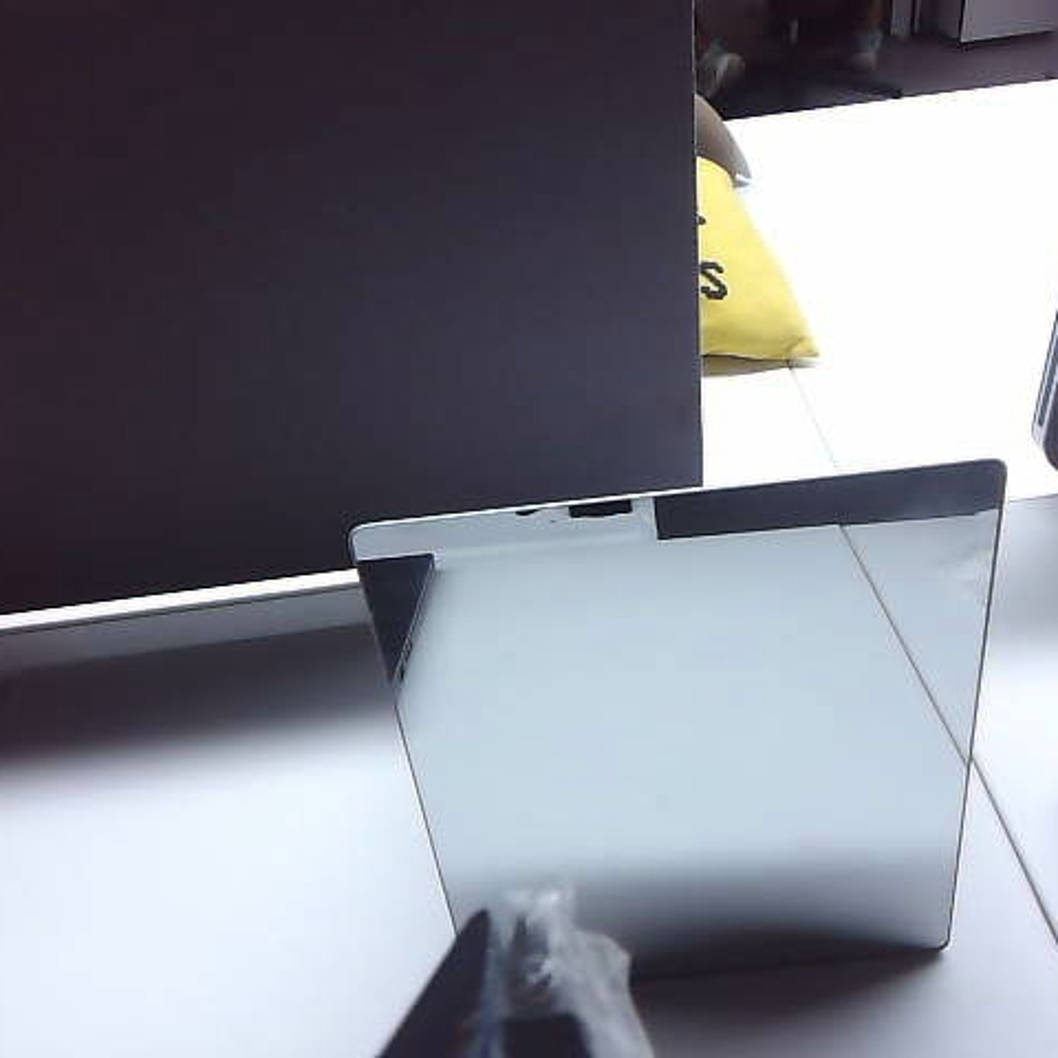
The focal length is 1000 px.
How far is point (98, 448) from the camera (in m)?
0.533
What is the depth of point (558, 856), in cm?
37.4
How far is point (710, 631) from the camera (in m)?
0.322
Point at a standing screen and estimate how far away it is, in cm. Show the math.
Position in the image: (699, 706)
Edge pixels: (411, 763), (977, 704)
Apparent size = √((977 - 411)² + (763 - 704)²) = 569 px
Real size ≈ 19.4 cm
Distance = focal length × real size / apparent size = 1000 × 19.4 / 569 = 34.1 cm
